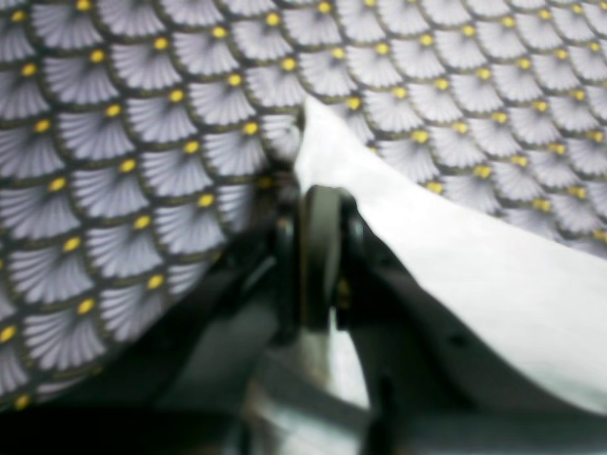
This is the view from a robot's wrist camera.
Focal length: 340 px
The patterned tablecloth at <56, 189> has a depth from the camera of 15.1 cm.
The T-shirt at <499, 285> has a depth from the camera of 15.6 cm.
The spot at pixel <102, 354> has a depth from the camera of 14.2 cm.
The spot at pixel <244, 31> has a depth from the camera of 17.9 cm.
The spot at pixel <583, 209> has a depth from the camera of 19.4 cm.
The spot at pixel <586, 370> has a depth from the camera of 15.2 cm.
